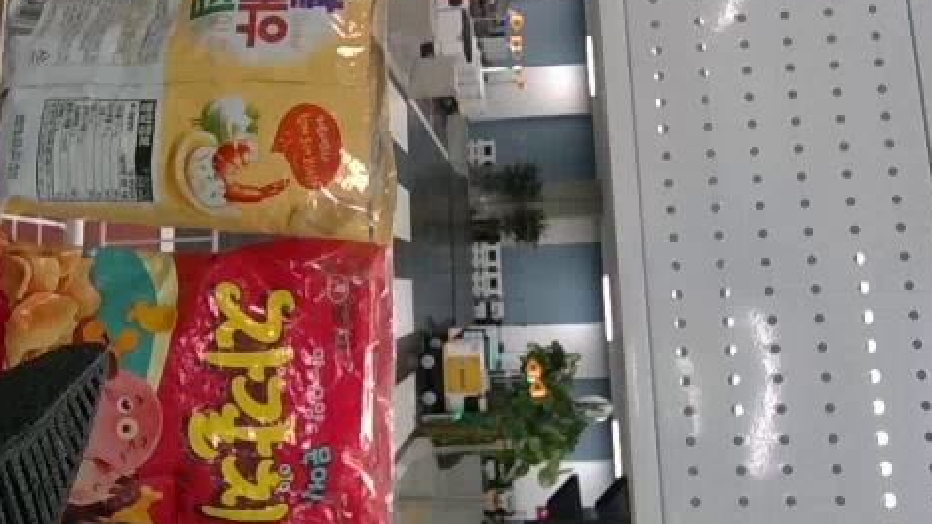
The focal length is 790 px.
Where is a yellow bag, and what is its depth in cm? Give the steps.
Location: (191, 84)
Edges: (4, 82), (385, 82)
Size in pixels = 385 - 4 = 381 px
Physical size ≈ 20.9 cm
Distance = focal length · physical size / size in pixels = 790 · 20.9 / 381 = 43.3 cm
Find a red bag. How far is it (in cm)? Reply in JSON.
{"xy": [213, 392], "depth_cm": 40.3}
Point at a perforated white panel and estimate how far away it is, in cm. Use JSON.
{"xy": [780, 165], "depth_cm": 44.6}
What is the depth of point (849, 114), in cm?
44.6
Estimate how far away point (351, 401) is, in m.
0.423
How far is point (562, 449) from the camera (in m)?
6.601
